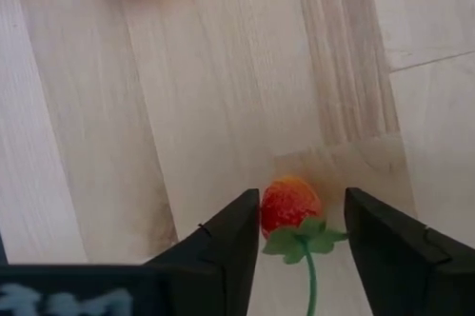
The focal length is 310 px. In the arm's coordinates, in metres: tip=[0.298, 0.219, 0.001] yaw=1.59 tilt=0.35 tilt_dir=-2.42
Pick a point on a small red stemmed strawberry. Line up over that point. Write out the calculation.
Small red stemmed strawberry: at (296, 232)
Going straight down, the gripper lands at: (301, 199)
Gap right in the picture ≈ 0.000 m
Gap up in the picture ≈ -0.010 m
Picture right, in the arm's axes = (cos(yaw), sin(yaw)) = (cos(1.59), sin(1.59)) = (-0.019, 1.000)
Picture up, in the arm's axes = (-sin(yaw), cos(yaw)) = (-1.000, -0.019)
Move = gap right · picture right + gap up · picture up = 0.000 · (-0.019, 1.000) + (-0.010) · (-1.000, -0.019) = (0.010, 0.000) m
Target = tip + move = (0.298, 0.219) + (0.010, 0.000) = (0.308, 0.219) m
Length of the move = √(0.010² + 0.000²) = 0.010 m
Lined up before moving (within 0.02 m)? 0.010 < 0.02, so yes
